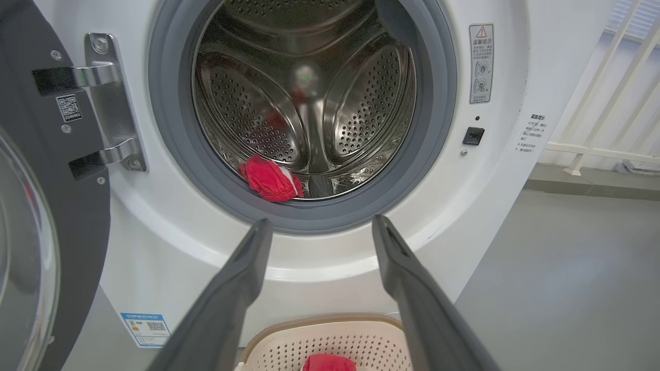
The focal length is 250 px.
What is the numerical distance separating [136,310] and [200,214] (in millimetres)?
219

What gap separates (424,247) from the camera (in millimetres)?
362

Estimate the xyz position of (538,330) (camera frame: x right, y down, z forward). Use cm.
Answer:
(49.1, 35.5, 56.5)

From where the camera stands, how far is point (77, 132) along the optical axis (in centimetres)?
20.0

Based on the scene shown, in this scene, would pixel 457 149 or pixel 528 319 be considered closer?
pixel 457 149

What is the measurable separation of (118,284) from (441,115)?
0.479m

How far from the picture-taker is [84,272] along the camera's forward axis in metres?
0.226

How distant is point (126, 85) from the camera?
0.758 feet

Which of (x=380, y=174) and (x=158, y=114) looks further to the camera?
(x=380, y=174)

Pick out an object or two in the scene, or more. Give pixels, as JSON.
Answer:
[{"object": "steel drum", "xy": [303, 93]}]

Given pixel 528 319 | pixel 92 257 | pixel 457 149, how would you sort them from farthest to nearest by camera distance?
pixel 528 319 > pixel 457 149 > pixel 92 257

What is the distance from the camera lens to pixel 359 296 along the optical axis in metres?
0.405

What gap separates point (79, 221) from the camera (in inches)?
8.37

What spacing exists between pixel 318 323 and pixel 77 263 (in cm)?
32.0

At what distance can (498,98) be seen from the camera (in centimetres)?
27.5

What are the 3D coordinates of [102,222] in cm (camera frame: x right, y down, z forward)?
(-22.1, 4.3, 23.9)

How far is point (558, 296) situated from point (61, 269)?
0.997m

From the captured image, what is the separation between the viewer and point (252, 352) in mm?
356
